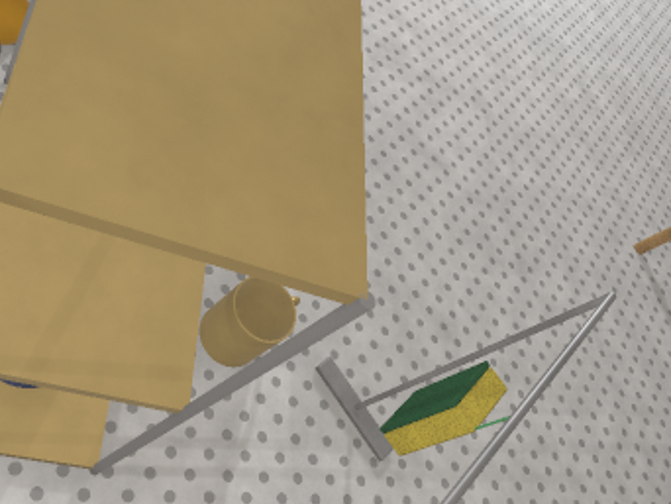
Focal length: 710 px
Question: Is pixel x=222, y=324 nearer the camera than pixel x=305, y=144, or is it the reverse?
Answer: pixel x=305, y=144

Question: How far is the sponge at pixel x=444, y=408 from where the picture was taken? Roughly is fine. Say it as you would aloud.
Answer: sixty-one centimetres

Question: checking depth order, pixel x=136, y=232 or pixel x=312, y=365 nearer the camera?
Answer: pixel x=136, y=232

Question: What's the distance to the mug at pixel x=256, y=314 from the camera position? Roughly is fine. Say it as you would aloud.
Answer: ninety-nine centimetres

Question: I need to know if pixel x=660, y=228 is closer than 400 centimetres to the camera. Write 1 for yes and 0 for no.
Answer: 1

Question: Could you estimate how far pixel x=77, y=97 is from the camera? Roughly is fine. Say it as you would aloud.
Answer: thirty-six centimetres

